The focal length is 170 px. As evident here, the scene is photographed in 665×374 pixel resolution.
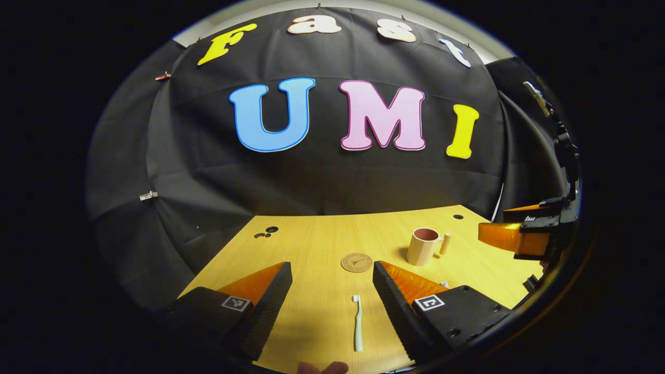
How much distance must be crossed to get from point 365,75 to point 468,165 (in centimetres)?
70.9

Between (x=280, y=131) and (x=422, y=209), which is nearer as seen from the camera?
(x=280, y=131)

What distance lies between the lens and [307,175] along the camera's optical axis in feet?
2.130

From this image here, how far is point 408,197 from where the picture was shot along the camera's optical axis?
71.9cm

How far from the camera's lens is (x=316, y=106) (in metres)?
0.525

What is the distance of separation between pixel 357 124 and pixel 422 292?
1.980 ft

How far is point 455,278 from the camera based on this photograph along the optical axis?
28.5 cm

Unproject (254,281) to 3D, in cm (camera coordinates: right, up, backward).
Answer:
(-6.0, -7.8, -10.0)

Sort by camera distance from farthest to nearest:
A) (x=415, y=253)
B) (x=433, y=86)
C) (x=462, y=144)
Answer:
(x=462, y=144) > (x=433, y=86) > (x=415, y=253)

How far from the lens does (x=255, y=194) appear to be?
2.202 feet

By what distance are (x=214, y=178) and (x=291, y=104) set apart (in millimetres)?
478

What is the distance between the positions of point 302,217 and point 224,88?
74.5 cm

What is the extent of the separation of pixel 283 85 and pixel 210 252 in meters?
0.864

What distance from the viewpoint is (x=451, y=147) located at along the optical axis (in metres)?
0.615

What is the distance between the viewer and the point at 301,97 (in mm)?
502

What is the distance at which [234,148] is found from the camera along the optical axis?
561 mm

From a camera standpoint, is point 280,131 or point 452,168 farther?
point 452,168

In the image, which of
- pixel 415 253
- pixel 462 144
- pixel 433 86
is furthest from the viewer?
pixel 462 144

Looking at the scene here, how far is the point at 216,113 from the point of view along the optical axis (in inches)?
18.78

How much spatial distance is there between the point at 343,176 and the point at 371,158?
5.53 inches

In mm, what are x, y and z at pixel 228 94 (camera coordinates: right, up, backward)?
(-412, 434, -451)

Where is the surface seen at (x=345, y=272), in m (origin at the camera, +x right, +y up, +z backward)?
(0.034, -0.252, -0.408)
